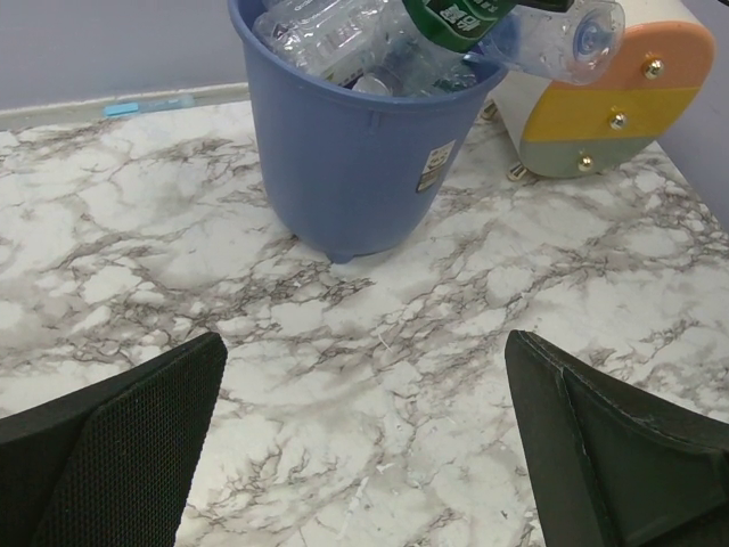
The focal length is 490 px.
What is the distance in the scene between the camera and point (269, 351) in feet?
1.757

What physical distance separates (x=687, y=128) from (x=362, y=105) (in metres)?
0.692

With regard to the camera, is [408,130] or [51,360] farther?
[51,360]

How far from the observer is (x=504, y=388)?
549 millimetres

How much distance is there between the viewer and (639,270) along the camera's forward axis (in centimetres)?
66.0

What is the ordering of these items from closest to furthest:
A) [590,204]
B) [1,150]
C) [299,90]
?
[299,90] < [1,150] < [590,204]

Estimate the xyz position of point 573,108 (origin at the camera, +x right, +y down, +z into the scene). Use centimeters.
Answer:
(25.1, -19.7, 58.0)

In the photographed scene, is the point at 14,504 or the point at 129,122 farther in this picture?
the point at 129,122

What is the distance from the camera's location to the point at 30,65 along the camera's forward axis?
24.35 inches

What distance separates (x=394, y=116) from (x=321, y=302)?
10.20 inches

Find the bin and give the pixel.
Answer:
(345, 160)

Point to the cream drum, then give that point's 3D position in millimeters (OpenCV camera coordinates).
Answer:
(607, 104), at (294, -204, 581)

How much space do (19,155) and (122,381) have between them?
25.68 inches

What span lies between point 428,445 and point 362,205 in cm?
25.5

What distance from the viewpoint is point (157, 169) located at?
634mm

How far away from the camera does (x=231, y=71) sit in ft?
2.346

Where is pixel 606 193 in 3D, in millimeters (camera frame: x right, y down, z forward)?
(364, -121, 724)

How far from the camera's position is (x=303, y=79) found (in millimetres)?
360

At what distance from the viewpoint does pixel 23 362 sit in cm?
49.7
